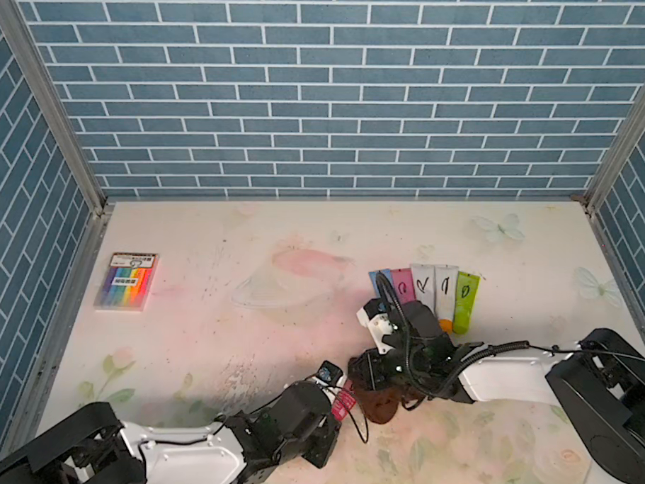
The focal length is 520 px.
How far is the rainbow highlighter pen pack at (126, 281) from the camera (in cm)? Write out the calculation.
Opposite edges: (118, 309), (134, 253)
Real span ≈ 12.7 cm
Apparent span = √((134 − 118)² + (309 − 253)²) = 58 px
Depth = focal length × real span ÷ apparent span = 520 × 12.7 ÷ 58 = 113.9 cm
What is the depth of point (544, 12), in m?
0.93
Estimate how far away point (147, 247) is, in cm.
113.4
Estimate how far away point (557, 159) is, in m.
1.19
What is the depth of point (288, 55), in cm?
98.4
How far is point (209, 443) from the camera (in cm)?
58.5
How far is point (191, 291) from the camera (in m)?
1.07
